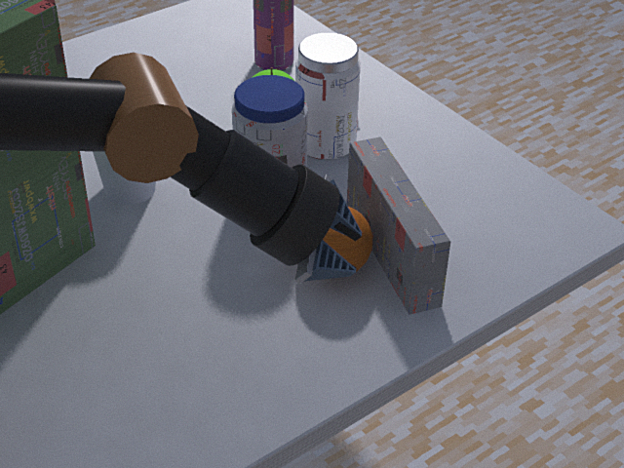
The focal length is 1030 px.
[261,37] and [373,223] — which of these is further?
[261,37]

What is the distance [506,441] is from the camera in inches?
65.98

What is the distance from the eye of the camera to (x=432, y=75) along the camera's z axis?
99.10 inches

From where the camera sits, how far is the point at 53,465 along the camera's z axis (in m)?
0.891

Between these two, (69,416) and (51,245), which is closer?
(69,416)

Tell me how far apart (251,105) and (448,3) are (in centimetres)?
184.2

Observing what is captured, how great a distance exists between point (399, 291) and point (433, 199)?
16.9 centimetres

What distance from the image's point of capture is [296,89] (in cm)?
110.1

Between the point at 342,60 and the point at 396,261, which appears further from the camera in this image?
the point at 342,60

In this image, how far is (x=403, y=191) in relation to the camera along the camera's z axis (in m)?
1.043

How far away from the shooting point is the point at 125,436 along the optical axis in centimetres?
91.6

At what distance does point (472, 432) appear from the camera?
1.688 metres

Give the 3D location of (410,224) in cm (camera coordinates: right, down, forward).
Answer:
(9.7, -0.9, 100.4)

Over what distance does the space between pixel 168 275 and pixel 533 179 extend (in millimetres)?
445

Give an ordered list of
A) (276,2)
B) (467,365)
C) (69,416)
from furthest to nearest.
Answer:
(467,365), (276,2), (69,416)

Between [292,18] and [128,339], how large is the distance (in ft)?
1.747

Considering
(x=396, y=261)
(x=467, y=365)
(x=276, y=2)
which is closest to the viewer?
(x=396, y=261)

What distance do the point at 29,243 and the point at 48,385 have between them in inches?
5.88

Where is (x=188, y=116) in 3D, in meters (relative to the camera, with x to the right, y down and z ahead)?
(-0.098, -0.093, 0.817)

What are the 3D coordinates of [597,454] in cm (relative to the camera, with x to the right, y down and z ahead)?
(46.0, 35.6, 165.8)

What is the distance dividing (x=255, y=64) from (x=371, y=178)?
0.399 m

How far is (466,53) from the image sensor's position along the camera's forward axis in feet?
8.530

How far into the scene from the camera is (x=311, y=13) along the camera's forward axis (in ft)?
9.003
